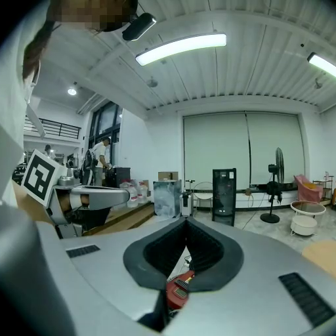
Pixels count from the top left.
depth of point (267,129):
5.7ft.
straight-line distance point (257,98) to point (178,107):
7.2ft.
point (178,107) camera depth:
8.4ft.
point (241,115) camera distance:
6.7ft.
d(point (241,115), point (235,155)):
3.9ft.
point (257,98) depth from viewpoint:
5.2ft.
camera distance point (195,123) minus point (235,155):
1.5ft.
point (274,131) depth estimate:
5.4ft.
